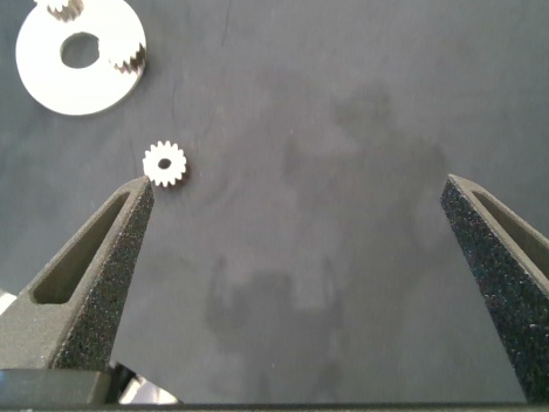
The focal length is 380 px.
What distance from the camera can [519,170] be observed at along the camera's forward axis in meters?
0.40

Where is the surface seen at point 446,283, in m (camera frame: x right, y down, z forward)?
(0.170, 0.077, 0.380)

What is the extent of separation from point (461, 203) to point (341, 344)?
290 mm

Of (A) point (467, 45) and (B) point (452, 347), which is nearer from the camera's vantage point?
(B) point (452, 347)

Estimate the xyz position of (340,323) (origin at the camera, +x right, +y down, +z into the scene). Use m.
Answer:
(0.064, 0.115, 0.374)

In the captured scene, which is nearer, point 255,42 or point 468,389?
point 468,389

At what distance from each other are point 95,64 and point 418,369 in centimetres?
45.5

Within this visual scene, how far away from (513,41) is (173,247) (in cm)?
42.4

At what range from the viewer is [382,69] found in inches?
16.15

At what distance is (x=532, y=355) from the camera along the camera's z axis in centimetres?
8.4

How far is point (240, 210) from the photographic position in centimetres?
38.8

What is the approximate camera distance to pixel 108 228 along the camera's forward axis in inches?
3.92

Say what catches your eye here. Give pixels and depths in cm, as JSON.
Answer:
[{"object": "duller smaller gear", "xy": [164, 164], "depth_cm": 37.5}]

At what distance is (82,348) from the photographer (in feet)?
0.24

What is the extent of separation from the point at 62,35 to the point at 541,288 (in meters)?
0.48

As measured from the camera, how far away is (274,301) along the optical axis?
0.38 m

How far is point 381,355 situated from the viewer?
37.0 centimetres
